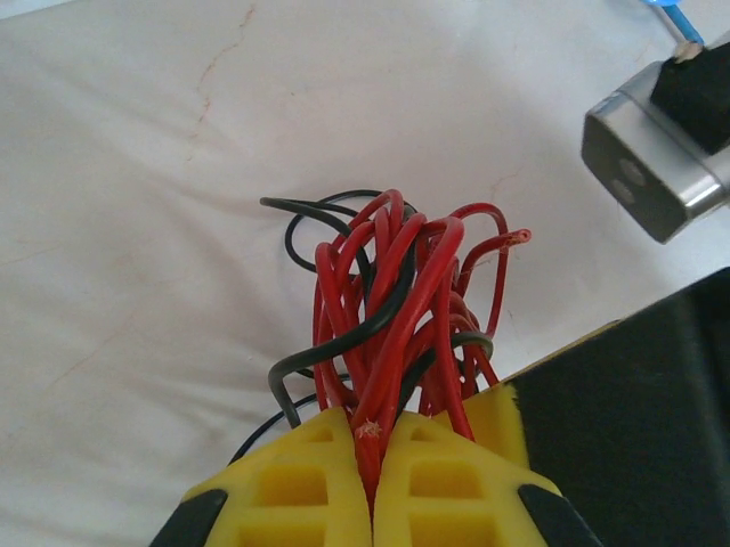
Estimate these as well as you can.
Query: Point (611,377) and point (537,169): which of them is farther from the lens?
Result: My answer is point (537,169).
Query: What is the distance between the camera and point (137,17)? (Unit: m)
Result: About 0.210 m from the camera.
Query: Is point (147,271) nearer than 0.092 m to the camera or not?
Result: No
